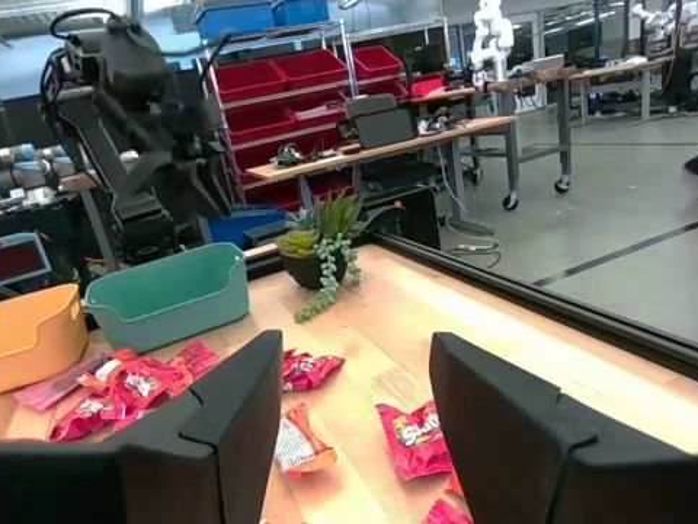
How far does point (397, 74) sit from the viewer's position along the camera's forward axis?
11.344 ft

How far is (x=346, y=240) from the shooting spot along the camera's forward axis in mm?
678

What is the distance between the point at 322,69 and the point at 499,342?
3244mm

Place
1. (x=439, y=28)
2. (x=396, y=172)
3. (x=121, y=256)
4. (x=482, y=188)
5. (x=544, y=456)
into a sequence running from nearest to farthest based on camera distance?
(x=544, y=456), (x=121, y=256), (x=396, y=172), (x=439, y=28), (x=482, y=188)

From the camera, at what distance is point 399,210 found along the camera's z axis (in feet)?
2.899

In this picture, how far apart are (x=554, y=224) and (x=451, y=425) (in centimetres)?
360.4

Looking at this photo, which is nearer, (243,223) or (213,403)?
(213,403)

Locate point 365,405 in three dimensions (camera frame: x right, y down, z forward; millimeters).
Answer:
(14, 122, 402)

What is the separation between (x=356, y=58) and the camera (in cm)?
343.6

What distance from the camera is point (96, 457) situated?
0.033 metres

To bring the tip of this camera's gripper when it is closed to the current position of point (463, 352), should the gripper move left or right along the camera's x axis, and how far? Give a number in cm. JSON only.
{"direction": "right", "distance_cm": 2.0}

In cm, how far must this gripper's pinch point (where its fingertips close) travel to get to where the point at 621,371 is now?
35.6

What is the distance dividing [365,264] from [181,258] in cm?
28.6

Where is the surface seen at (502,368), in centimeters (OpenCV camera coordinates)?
(2.7, 1.9, 8.6)

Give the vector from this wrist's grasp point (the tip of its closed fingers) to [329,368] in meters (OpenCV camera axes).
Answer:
(-0.022, 0.083, 0.339)

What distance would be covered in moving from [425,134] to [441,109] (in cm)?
38.0

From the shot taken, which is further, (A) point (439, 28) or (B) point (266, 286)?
(A) point (439, 28)

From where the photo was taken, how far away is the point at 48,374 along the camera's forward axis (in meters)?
0.540

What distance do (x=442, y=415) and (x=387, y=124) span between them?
10.576ft

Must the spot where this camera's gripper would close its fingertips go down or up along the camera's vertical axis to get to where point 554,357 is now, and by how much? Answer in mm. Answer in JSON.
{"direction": "down", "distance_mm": 64}

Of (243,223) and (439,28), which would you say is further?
(439,28)

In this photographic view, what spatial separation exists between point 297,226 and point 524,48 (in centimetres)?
451.7

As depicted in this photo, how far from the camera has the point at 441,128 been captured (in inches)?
130.70

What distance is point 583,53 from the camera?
445.5 cm

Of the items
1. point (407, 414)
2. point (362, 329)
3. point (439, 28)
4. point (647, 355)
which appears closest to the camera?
point (407, 414)

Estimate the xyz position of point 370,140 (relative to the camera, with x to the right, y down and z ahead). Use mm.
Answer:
(133, -800, 3124)

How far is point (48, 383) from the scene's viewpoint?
20.54 inches
